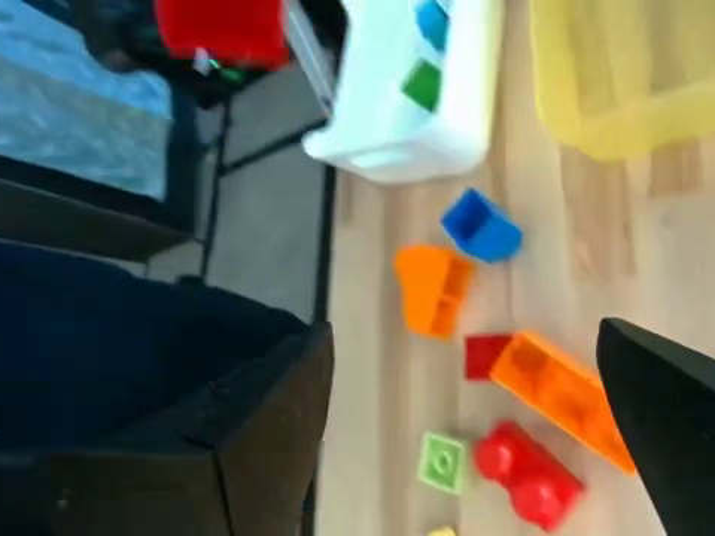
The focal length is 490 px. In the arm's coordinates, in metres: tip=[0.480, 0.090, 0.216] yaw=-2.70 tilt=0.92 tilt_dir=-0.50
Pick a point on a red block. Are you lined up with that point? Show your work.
Red block: pixel (516, 462)
Spot straight below the gripper: (686, 400)
Offset right in the picture: about -0.091 m
Offset up in the picture: about -0.034 m
Picture right, in the arm's axes = (cos(yaw), sin(yaw)) = (cos(-2.70), sin(-2.70)) = (-0.904, -0.427)
Picture up, in the arm's axes = (-sin(yaw), cos(yaw)) = (0.427, -0.904)
Move = offset right * picture right + offset up * picture up = -0.091 * (-0.904, -0.427) + (-0.034) * (0.427, -0.904) = (0.068, 0.070) m
New position = tip + move = (0.480, 0.090) + (0.068, 0.070) = (0.548, 0.160) m
Distance to move = sqrt(0.068^2 + 0.070^2) = 0.098 m
Lined up (within 0.02 m)? 0.098 >= 0.02, so no
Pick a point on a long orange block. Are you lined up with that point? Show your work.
Long orange block: pixel (434, 270)
Spot straight below the gripper: (686, 400)
Offset right in the picture: about -0.145 m
Offset up in the picture: about 0.095 m
Picture right, in the arm's axes = (cos(yaw), sin(yaw)) = (cos(-2.70), sin(-2.70)) = (-0.904, -0.427)
Picture up, in the arm's axes = (-sin(yaw), cos(yaw)) = (0.427, -0.904)
Move = offset right * picture right + offset up * picture up = -0.145 * (-0.904, -0.427) + 0.095 * (0.427, -0.904) = (0.172, -0.024) m
New position = tip + move = (0.480, 0.090) + (0.172, -0.024) = (0.652, 0.066) m
Distance to move = sqrt(0.172^2 + (-0.024)^2) = 0.174 m
Lined up (within 0.02 m)? 0.174 >= 0.02, so no
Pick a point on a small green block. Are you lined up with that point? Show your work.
Small green block: pixel (443, 454)
Spot straight below the gripper: (686, 400)
Offset right in the picture: about -0.148 m
Offset up in the picture: about -0.031 m
Picture right, in the arm's axes = (cos(yaw), sin(yaw)) = (cos(-2.70), sin(-2.70)) = (-0.904, -0.427)
Picture up, in the arm's axes = (-sin(yaw), cos(yaw)) = (0.427, -0.904)
Move = offset right * picture right + offset up * picture up = -0.148 * (-0.904, -0.427) + (-0.031) * (0.427, -0.904) = (0.121, 0.091) m
New position = tip + move = (0.480, 0.090) + (0.121, 0.091) = (0.601, 0.181) m
Distance to move = sqrt(0.121^2 + 0.091^2) = 0.151 m
Lined up (within 0.02 m)? 0.151 >= 0.02, so no
